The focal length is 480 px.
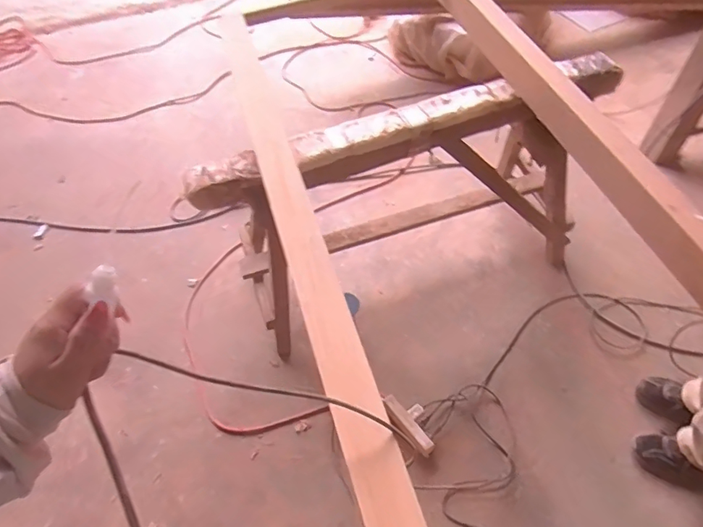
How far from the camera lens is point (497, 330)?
1501mm

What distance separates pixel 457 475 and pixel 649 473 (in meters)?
0.480

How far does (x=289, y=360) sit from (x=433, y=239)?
64.8cm

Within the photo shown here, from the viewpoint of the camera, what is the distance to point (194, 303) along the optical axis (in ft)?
5.400

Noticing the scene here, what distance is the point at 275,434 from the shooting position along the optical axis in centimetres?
136.4

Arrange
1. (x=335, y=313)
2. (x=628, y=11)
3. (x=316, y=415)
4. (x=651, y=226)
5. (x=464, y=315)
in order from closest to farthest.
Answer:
(x=335, y=313) < (x=651, y=226) < (x=316, y=415) < (x=464, y=315) < (x=628, y=11)

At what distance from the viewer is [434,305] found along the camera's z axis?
1573 mm

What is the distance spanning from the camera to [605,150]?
100.3 cm

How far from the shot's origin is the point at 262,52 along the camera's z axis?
243.3cm

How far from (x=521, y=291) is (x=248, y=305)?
887 millimetres

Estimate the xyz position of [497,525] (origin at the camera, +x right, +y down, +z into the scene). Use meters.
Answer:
(0.366, 0.660, 1.206)

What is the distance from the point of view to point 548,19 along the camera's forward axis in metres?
2.316

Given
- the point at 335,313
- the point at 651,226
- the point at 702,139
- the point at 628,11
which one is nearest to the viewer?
the point at 335,313

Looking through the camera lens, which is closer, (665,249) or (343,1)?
(665,249)

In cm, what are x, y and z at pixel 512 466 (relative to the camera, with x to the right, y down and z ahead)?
(42.5, 53.4, 126.2)

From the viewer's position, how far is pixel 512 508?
1.226 meters

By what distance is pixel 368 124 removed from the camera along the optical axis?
1188mm

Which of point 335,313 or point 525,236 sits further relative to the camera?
point 525,236

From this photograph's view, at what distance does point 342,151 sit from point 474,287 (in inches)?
27.21

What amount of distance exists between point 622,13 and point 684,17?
0.279 metres

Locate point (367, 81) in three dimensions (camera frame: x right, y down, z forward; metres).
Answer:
(0.075, -0.863, 2.271)

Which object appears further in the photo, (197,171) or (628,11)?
(628,11)

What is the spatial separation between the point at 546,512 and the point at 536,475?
3.60 inches
